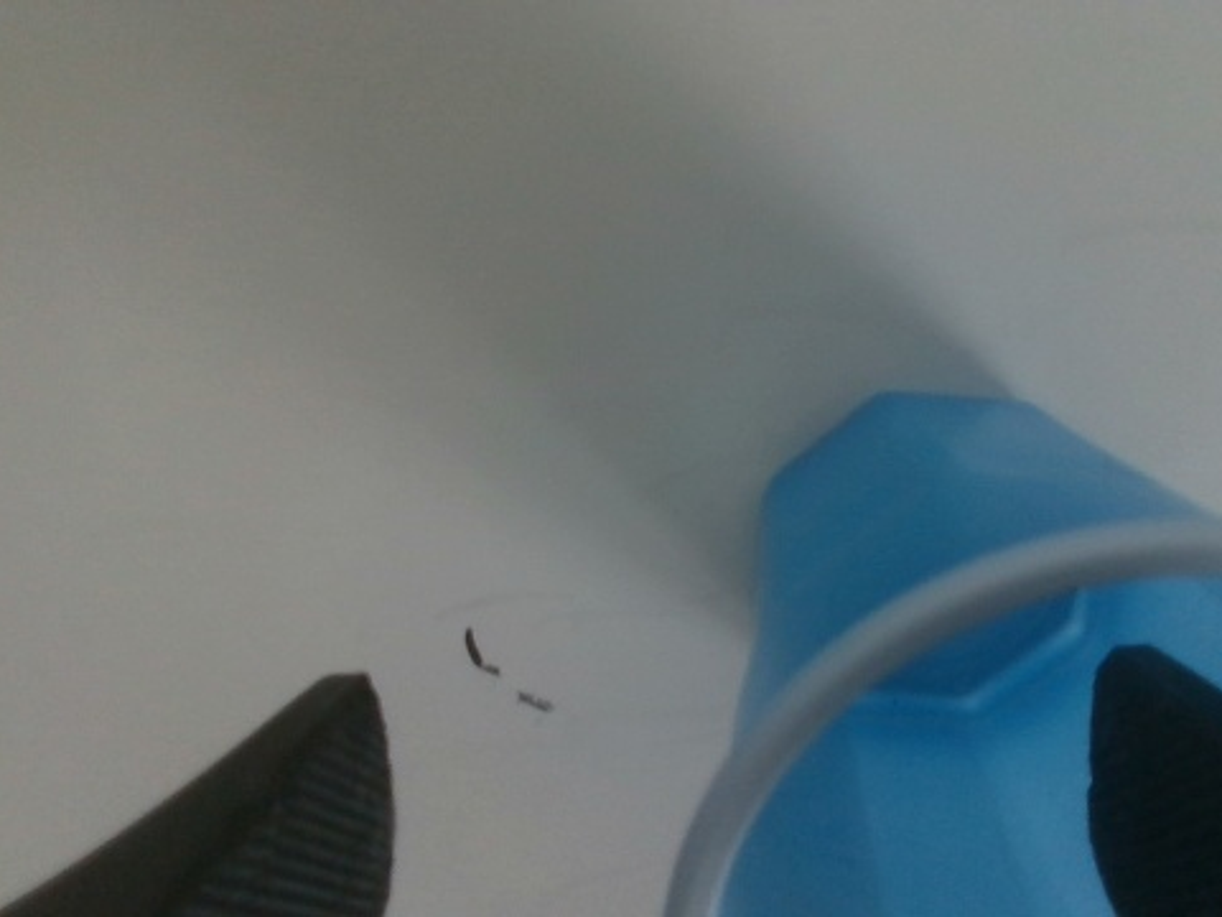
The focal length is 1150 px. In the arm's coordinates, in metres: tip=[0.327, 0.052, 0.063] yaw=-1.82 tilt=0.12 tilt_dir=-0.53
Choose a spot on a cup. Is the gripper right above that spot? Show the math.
Cup: pixel (917, 551)
Where the gripper would land: (734, 575)
Error right in the image ≈ 0.025 m
Error up in the image ≈ 0.004 m
Image right, in the arm's axes = (cos(yaw), sin(yaw)) = (cos(-1.82), sin(-1.82)) = (-0.247, -0.969)
Image up, in the arm's axes = (-sin(yaw), cos(yaw)) = (0.969, -0.247)
Move = error right × image right + error up × image up = 0.025 × (-0.247, -0.969) + 0.004 × (0.969, -0.247) = (-0.002, -0.025) m
Goal = tip + move = (0.327, 0.052) + (-0.002, -0.025) = (0.325, 0.027) m
Distance to move = √((-0.002)² + (-0.025)²) = 0.025 m
Lined up (within 0.02 m)? 0.025 ≥ 0.02, so no
